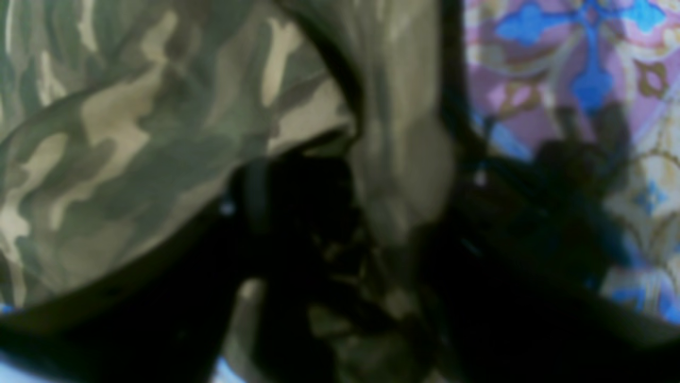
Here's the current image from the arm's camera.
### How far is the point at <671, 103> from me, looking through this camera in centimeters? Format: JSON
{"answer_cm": 8}

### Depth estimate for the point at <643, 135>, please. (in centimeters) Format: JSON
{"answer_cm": 8}

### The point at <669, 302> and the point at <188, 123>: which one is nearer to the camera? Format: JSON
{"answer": "point at <669, 302>"}

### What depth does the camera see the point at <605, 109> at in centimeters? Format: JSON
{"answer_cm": 8}

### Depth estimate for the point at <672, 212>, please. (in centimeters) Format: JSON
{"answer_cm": 8}

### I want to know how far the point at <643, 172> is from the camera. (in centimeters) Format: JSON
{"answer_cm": 8}

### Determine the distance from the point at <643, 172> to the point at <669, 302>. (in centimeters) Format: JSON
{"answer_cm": 4}

